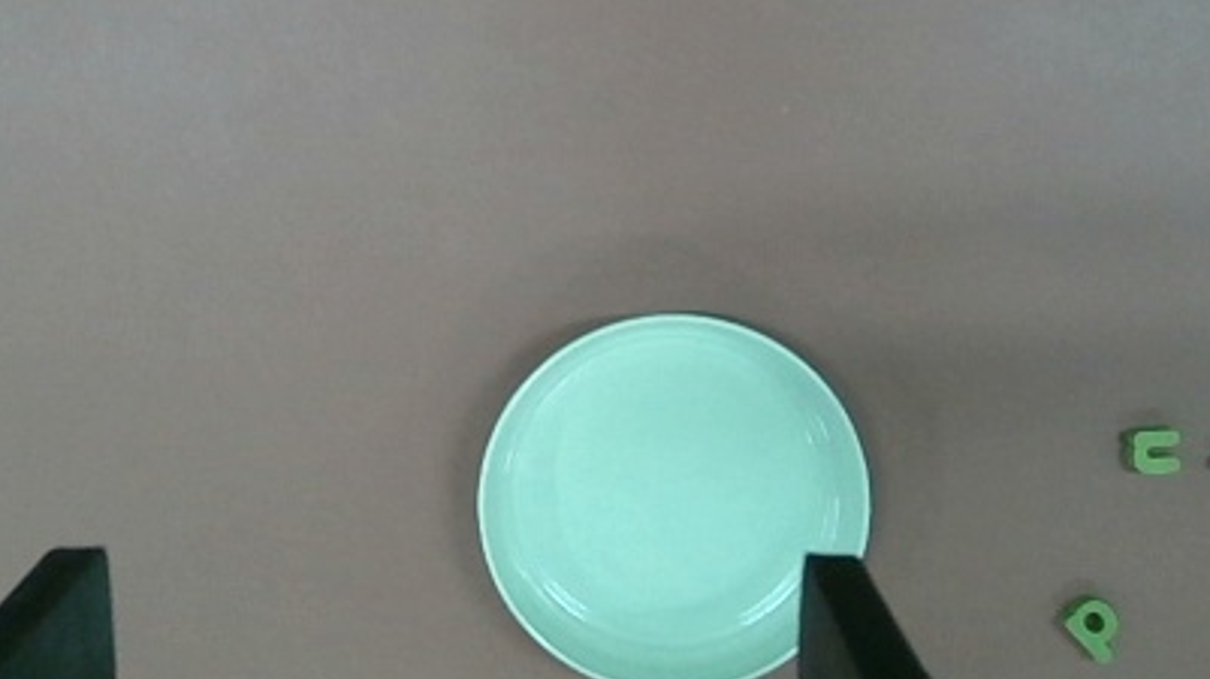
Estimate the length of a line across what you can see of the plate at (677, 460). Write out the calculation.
True size ≈ 19.6 cm
Edge pixels: (563, 660), (774, 344)
Apparent size = sqrt((774 - 563)^2 + (660 - 344)^2) = 380 px
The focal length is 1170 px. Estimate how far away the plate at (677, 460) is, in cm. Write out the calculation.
Distance = focal length * true size / apparent size = 1170 * 19.6 / 380 = 60.3 cm
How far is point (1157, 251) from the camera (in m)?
0.612
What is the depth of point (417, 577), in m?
0.628
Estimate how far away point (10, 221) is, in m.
0.621
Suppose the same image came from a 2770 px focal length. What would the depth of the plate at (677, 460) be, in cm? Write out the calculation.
Distance = focal length * true size / apparent size = 2770 * 19.6 / 380 = 142.9 cm
